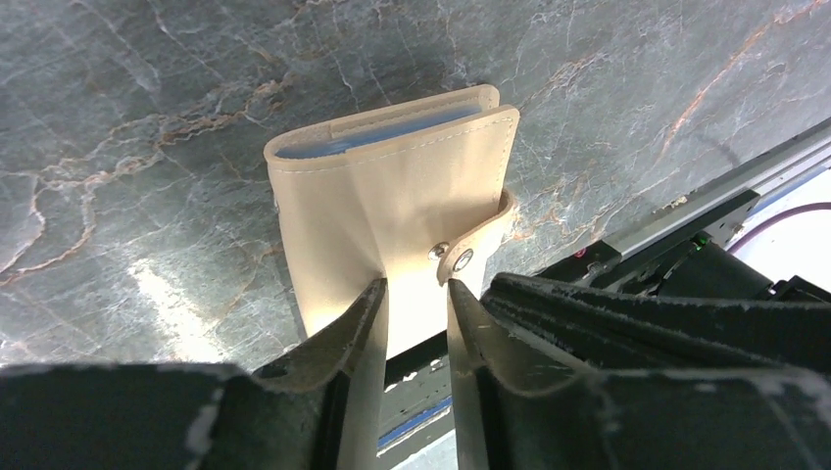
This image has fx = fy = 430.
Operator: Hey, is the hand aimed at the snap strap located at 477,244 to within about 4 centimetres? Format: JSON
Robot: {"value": true}
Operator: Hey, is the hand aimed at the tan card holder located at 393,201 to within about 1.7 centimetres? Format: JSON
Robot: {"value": false}
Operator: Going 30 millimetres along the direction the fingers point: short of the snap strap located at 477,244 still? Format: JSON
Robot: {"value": false}
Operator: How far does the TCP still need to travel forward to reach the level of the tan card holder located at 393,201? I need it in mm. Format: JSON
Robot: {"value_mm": 7}
